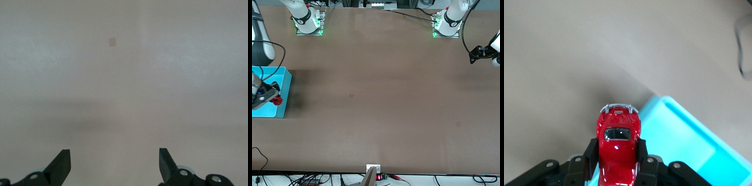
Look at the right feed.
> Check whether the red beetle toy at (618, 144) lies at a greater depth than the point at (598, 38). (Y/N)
N.
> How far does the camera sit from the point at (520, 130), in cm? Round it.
36 centimetres.
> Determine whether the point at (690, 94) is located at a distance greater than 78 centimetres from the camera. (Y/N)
N.
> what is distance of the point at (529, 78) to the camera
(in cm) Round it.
34 centimetres.
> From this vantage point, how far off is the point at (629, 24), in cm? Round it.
33 centimetres.
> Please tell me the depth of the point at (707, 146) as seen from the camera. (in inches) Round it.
15 inches.
